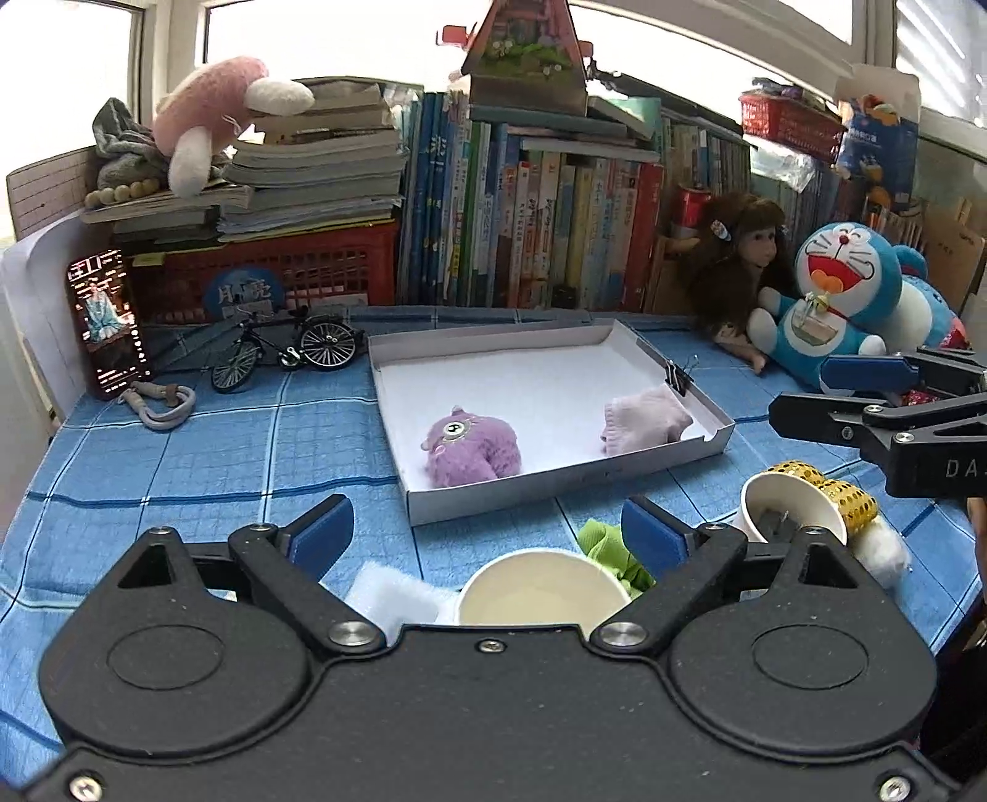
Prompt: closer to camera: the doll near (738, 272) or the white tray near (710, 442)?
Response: It looks like the white tray is nearer.

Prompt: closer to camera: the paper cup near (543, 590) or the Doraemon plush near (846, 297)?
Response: It looks like the paper cup is nearer.

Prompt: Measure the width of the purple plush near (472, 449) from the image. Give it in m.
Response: roughly 0.070 m

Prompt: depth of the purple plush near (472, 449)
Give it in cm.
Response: 33.4 cm.

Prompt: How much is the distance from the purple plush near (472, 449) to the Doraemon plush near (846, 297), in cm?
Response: approx 50.3 cm

